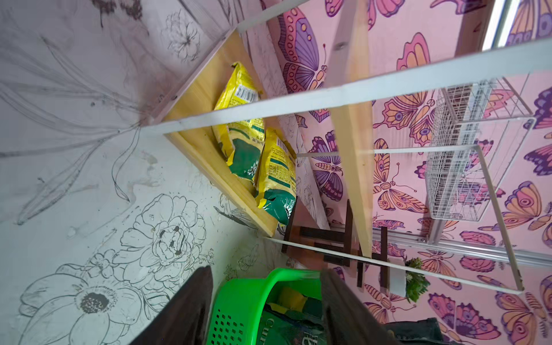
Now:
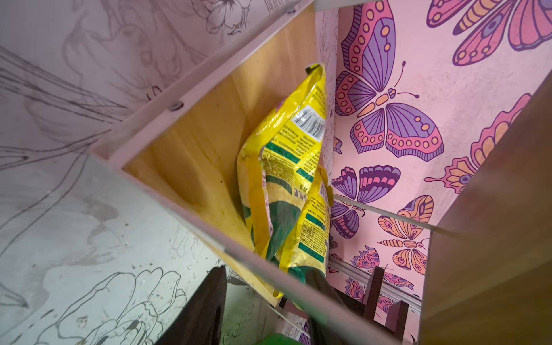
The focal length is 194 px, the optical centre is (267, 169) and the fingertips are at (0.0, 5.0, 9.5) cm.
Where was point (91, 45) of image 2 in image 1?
[132, 81]
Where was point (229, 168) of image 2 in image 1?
[208, 128]
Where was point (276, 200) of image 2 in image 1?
[236, 138]
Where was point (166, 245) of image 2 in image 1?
[184, 183]
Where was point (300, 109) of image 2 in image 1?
[236, 87]
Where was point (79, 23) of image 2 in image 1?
[127, 73]
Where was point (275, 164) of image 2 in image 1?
[234, 123]
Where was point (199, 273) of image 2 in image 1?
[209, 206]
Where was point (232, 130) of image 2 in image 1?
[205, 108]
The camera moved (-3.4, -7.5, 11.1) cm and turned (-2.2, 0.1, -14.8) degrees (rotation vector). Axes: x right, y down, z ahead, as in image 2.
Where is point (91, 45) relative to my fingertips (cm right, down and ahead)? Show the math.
In image 1: (132, 81)
Lens distortion: small
Corrected for the turn = (132, 81) rotated by (2.2, -0.1, 14.8) degrees = (157, 39)
Shift in x = 157 − 91 = 66 px
Pixels from centre = 157 − 267 = -110 px
Depth = (focal length × move right − pixels from centre × move ahead) ÷ shift = (194 × (-3.4) − (-110) × 11.1) ÷ 66 = (-659.6 − (-1221)) ÷ 66 = 561.4 ÷ 66 = 8.5 cm
Right of the camera ≈ -7.7 cm
Down from the camera ≈ -5.1 cm
Offset = (right, down, depth) − fingertips = (-7.7, -5.1, 8.5) − (0.0, 5.0, 9.5) = (-7.7, -10.1, -1.0) cm
Would closing now pinch that exact spot? no
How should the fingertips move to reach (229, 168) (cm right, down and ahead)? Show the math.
In image 1: (208, 128)
Lens distortion: small
Corrected for the turn = (208, 128) rotated by (2.2, -0.1, 14.8) degrees = (221, 106)
Shift in y = 106 − 168 = -62 px
Pixels from centre = 106 − 169 = -63 px
Depth = (focal length × move down − pixels from centre × move ahead) ÷ shift = (194 × (-7.5) − (-63) × 11.1) ÷ (-62) = (-1455 − (-699.3)) ÷ (-62) = -755.7 ÷ (-62) = 12.2 cm
Right of the camera = (x − centre x) × depth ÷ focal length = (229 − 267) × 12.2 ÷ 194 = -2.4 cm
Down from the camera = (y − centre y) × depth ÷ focal length = (168 − 169) × 12.2 ÷ 194 = -0.1 cm
Offset = (right, down, depth) − fingertips = (-2.4, -0.1, 12.2) − (0.0, 5.0, 9.5) = (-2.4, -5.1, 2.7) cm
Would closing now pinch that exact spot? no
